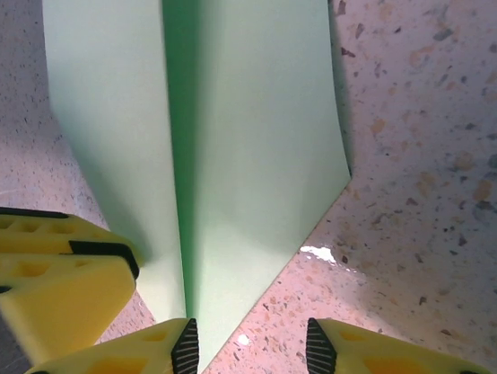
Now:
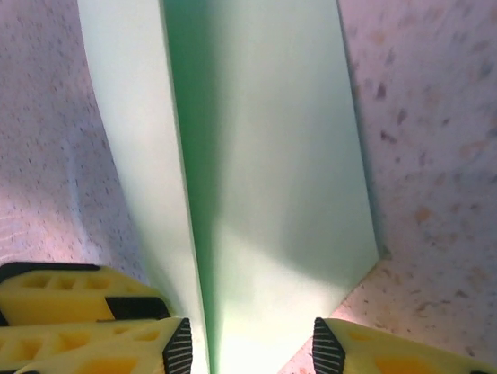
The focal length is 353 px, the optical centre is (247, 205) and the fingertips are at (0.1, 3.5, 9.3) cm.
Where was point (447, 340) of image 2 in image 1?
[399, 250]
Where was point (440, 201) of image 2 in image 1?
[392, 111]
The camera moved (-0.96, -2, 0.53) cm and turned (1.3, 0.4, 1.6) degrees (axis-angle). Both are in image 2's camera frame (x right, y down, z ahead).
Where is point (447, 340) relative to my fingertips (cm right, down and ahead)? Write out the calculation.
Match in image 1: (399, 250)
Lens distortion: small
Without the rotation = (399, 250) rotated by (-1.3, -0.4, -1.6) degrees = (398, 254)
Parallax in y = 254 - 340 = -86 px
Pixels from centre = 254 - 205 = 49 px
Depth = (focal length * move down - pixels from centre * move ahead) / parallax = (353 * (-2) - 49 * 0.53) / (-86) = (-706 - 25.97) / (-86) = -731.97 / (-86) = 8.5 cm
Right of the camera = (x - centre x) * depth / focal length = (447 - 247) * 8.5 / 353 = 4.8 cm
Down from the camera = (y - centre y) * depth / focal length = (340 - 205) * 8.5 / 353 = 3.3 cm
From the fingertips = (right, down, depth) - fingertips = (4.8, 3.3, 8.5) - (0.1, 3.5, 9.3) = (4.7, -0.2, -0.8) cm
Between the fingers? maybe
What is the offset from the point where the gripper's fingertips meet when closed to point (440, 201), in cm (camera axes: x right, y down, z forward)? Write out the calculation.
Match in image 1: (392, 111)
Lens distortion: small
Without the rotation = (392, 111) rotated by (-1.3, -0.4, -1.6) degrees = (386, 116)
Parallax in y = 116 - 201 = -85 px
Pixels from centre = 116 - 205 = -89 px
Depth = (focal length * move down - pixels from centre * move ahead) / parallax = (353 * (-2) - (-89) * 0.53) / (-85) = (-706 - (-47.17)) / (-85) = -658.83 / (-85) = 7.8 cm
Right of the camera = (x - centre x) * depth / focal length = (440 - 247) * 7.8 / 353 = 4.3 cm
Down from the camera = (y - centre y) * depth / focal length = (201 - 205) * 7.8 / 353 = -0.1 cm
From the fingertips = (right, down, depth) - fingertips = (4.3, -0.1, 7.8) - (0.1, 3.5, 9.3) = (4.2, -3.6, -1.5) cm
Between the fingers? no
